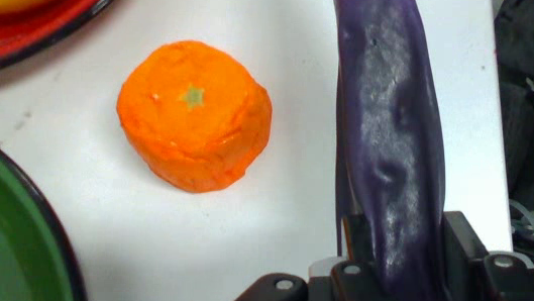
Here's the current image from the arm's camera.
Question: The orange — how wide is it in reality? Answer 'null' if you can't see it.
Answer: ~5.5 centimeters

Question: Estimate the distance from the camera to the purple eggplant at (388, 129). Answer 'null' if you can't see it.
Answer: ~19.5 centimeters

